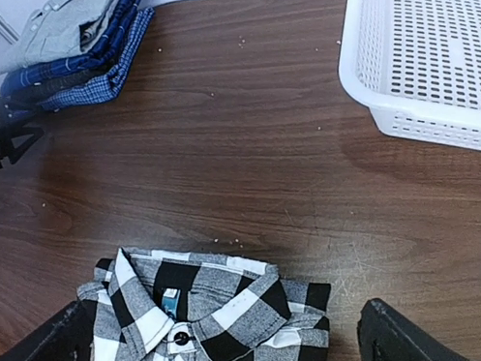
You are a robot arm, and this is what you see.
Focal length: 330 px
> What is the full left/right, up/down, forward/back move of the jaws toward the white plastic lattice basket located at (448, 46) (inches)?
right: 11.2 in; up: 2.9 in; forward: 11.5 in
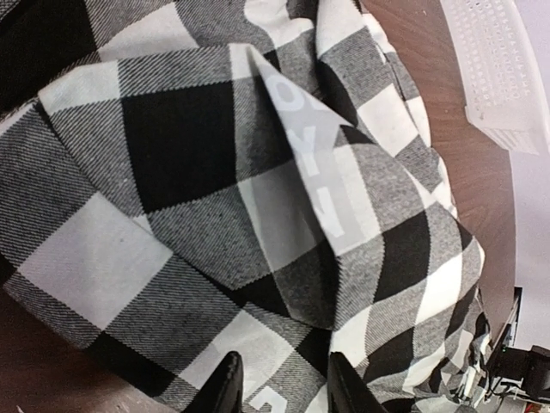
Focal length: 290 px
> What is the full left/right, up/down, forward/back move of the jaws toward the cloth located at (198, 198) (inches)?
left: 1.2 in; up: 2.1 in; forward: 1.0 in
